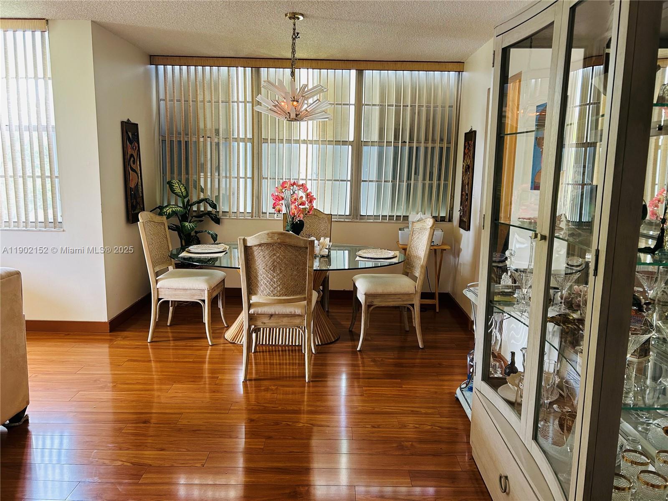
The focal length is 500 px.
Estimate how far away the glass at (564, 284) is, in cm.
232.3
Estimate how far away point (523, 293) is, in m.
2.17
